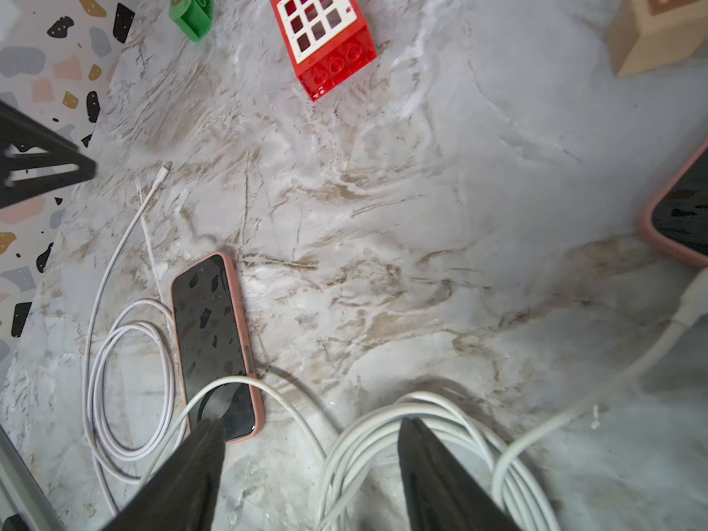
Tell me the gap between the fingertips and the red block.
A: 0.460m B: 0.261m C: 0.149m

B: 0.261m

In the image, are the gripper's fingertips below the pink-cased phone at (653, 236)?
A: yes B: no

A: yes

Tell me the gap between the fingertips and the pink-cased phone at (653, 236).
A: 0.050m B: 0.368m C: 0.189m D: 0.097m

C: 0.189m

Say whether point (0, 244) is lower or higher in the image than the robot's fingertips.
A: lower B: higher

B: higher

